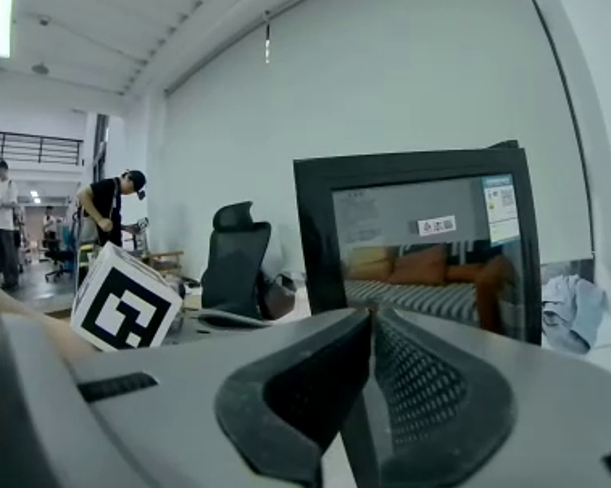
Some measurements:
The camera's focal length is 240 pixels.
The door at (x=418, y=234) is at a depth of 0.302 meters.
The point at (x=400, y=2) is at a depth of 0.886 meters.
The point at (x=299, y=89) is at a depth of 1.392 meters.
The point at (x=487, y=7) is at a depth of 0.619 meters.
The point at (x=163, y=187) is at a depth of 2.646 meters.
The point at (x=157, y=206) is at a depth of 2.654 meters.
